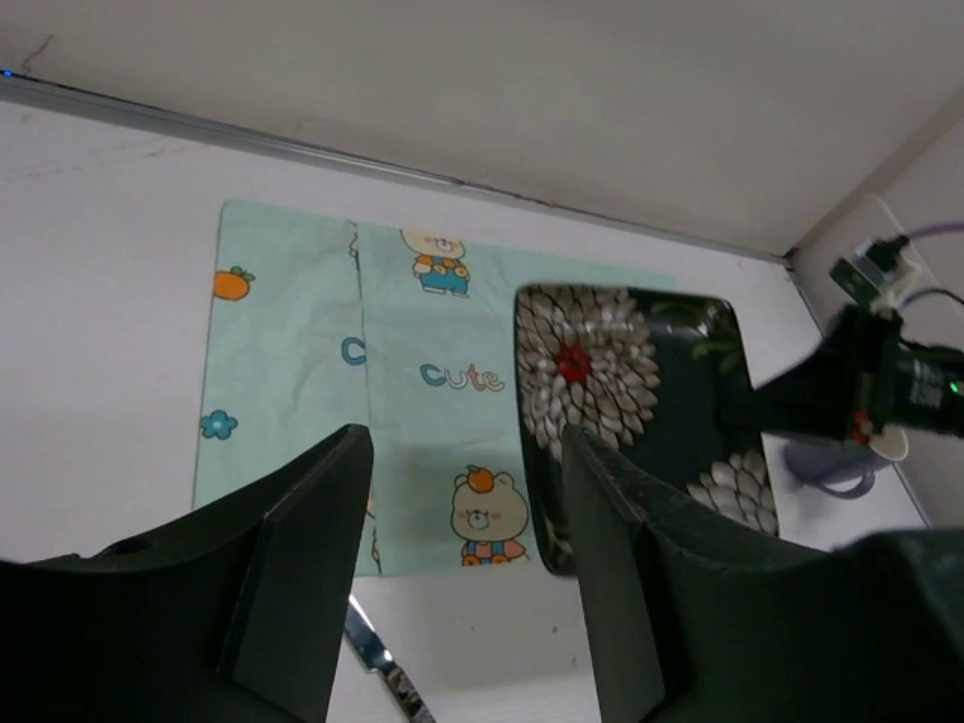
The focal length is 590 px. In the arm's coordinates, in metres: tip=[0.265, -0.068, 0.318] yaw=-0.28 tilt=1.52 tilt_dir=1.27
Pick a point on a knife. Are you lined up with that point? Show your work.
Knife: pixel (359, 631)
Where the gripper would land, going straight down: (292, 651)
Offset right in the picture: about 0.043 m
Offset up in the picture: about 0.017 m
Picture right, in the arm's axes = (cos(yaw), sin(yaw)) = (cos(-0.28), sin(-0.28)) = (0.961, -0.276)
Picture up, in the arm's axes = (-sin(yaw), cos(yaw)) = (0.276, 0.961)
Move = offset right * picture right + offset up * picture up = 0.043 * (0.961, -0.276) + 0.017 * (0.276, 0.961) = (0.046, 0.004) m
Goal = tip + move = (0.265, -0.068) + (0.046, 0.004) = (0.311, -0.064) m
Distance to move = sqrt(0.046^2 + 0.004^2) = 0.046 m
Lined up (within 0.02 m)? 0.046 >= 0.02, so no
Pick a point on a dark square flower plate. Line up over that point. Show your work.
Dark square flower plate: pixel (637, 365)
Where the gripper would land, going straight down: (292, 651)
Offset right in the picture: about 0.188 m
Offset up in the picture: about 0.176 m
Picture right, in the arm's axes = (cos(yaw), sin(yaw)) = (cos(-0.28), sin(-0.28)) = (0.961, -0.276)
Picture up, in the arm's axes = (-sin(yaw), cos(yaw)) = (0.276, 0.961)
Move = offset right * picture right + offset up * picture up = 0.188 * (0.961, -0.276) + 0.176 * (0.276, 0.961) = (0.229, 0.117) m
Goal = tip + move = (0.265, -0.068) + (0.229, 0.117) = (0.494, 0.049) m
Distance to move = sqrt(0.229^2 + 0.117^2) = 0.257 m
Lined up to begin with (within 0.02 m)? 0.257 >= 0.02, so no
